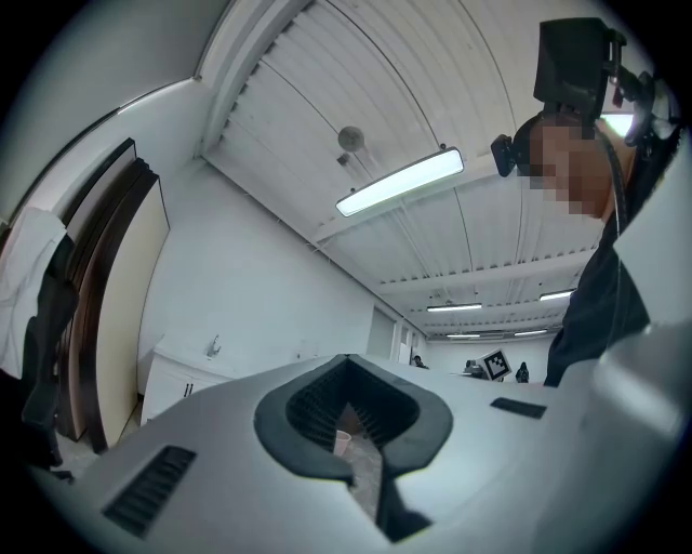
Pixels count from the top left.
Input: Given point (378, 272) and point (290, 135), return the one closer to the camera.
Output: point (290, 135)
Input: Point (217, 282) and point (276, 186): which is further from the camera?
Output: point (276, 186)
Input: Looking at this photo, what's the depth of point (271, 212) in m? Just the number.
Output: 2.24
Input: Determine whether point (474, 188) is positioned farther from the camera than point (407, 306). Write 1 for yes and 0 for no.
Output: 0
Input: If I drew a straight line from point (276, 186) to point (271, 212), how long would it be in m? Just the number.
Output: 0.42
